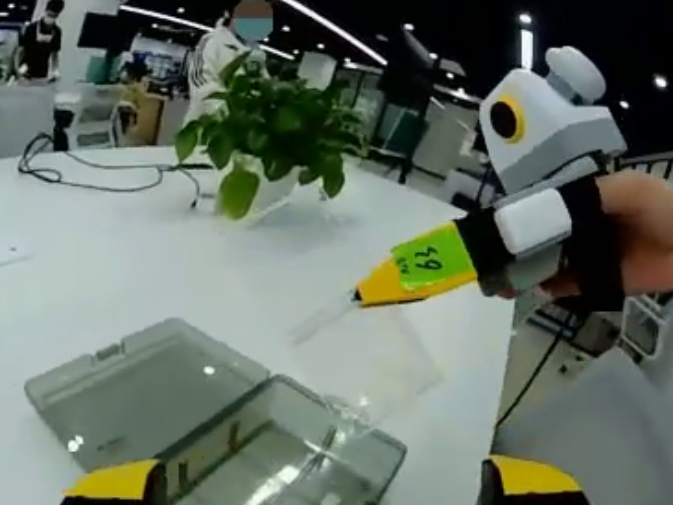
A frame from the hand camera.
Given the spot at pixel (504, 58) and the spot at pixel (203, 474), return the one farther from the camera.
spot at pixel (504, 58)
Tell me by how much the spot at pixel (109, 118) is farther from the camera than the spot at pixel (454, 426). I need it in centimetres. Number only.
213.3
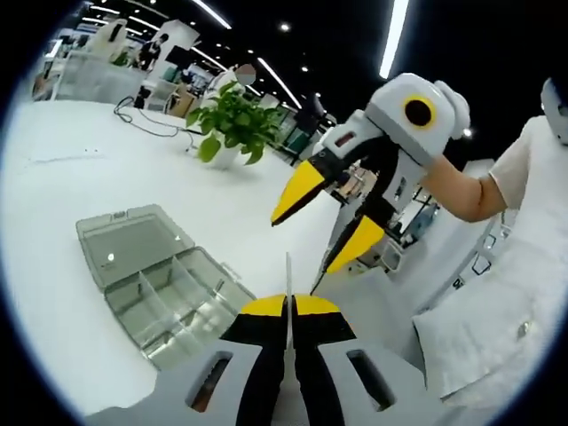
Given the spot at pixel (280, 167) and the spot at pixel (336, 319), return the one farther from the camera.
spot at pixel (280, 167)
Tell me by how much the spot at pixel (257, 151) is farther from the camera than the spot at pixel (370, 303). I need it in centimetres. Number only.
38.4
